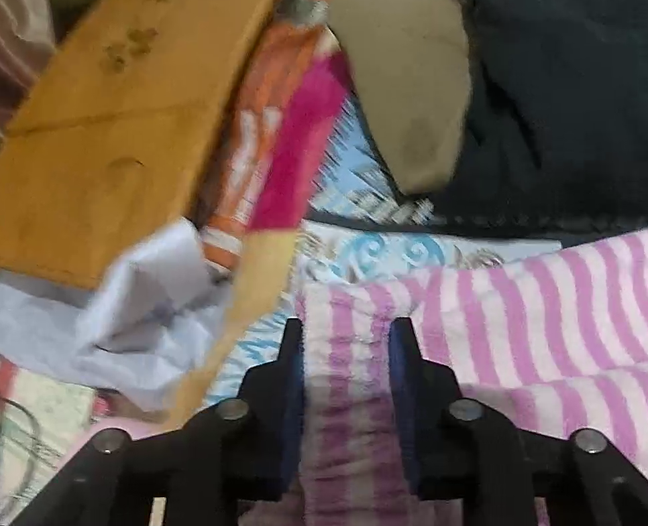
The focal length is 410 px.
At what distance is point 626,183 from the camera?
0.448 feet

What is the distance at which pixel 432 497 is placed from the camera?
0.220 ft

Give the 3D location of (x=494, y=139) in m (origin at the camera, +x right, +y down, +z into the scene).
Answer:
(0.072, -0.052, 0.159)

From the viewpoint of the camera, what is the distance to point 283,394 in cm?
8.8

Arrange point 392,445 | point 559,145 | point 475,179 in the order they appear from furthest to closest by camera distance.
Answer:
point 475,179
point 559,145
point 392,445

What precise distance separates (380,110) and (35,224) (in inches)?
12.73

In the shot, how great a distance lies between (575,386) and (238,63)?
1.156 ft

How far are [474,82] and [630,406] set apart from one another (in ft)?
0.544

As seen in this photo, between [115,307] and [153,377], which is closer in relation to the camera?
[115,307]

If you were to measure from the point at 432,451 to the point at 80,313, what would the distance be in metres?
0.385

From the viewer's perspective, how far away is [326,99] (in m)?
0.241

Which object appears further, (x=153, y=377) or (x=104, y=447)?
(x=153, y=377)

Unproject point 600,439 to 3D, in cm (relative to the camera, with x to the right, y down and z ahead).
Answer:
(5.4, 3.6, 6.3)

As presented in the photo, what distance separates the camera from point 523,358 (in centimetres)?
11.9

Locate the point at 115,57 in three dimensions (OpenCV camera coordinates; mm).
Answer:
(-245, -229, 388)

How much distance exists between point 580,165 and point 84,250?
1.074ft

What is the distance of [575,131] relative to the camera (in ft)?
0.455

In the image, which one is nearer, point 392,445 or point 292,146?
point 392,445

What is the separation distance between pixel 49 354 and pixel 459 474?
42.8 cm

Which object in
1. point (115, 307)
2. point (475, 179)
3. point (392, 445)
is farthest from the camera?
point (115, 307)

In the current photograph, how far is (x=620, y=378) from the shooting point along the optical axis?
0.102m

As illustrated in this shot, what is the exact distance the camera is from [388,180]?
8.19 inches

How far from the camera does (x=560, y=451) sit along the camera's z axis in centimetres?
6.6
